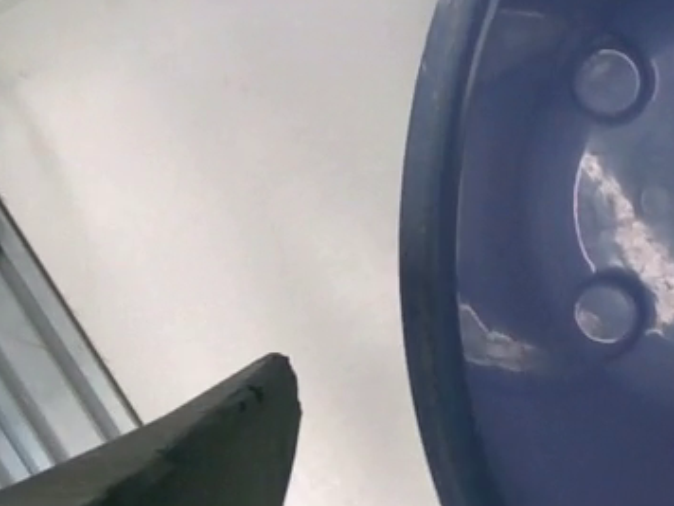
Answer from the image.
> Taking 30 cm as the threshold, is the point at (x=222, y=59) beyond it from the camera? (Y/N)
Y
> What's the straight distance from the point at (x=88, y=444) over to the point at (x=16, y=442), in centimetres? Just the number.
3.9
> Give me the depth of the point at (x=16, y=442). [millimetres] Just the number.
493
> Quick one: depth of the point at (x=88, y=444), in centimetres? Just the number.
48.8
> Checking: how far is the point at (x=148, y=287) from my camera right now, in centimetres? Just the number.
49.1
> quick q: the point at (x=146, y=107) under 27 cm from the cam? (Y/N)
N
